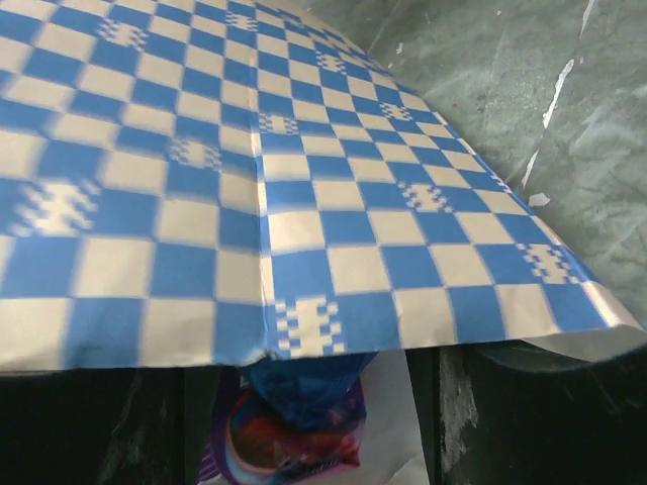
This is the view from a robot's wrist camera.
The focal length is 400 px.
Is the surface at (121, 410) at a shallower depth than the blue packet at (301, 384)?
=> Yes
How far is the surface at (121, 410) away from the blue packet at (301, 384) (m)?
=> 0.12
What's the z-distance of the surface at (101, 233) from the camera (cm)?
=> 7
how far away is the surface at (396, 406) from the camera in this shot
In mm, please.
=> 226
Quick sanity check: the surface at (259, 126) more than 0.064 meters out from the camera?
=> Yes
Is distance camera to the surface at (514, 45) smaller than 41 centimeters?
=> Yes
